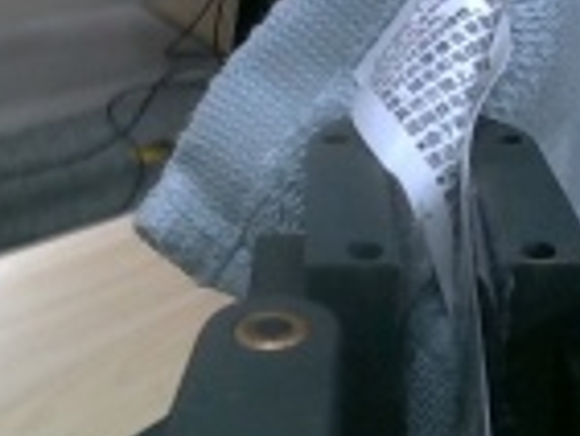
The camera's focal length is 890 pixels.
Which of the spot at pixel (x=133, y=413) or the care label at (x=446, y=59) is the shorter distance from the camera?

care label at (x=446, y=59)

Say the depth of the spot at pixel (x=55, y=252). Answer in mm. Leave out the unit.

502

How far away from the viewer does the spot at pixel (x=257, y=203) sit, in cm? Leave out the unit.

12.0

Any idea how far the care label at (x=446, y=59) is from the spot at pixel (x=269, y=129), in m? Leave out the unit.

0.027

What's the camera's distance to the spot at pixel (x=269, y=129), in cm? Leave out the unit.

12.5

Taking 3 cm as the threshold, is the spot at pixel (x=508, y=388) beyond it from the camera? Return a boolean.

True

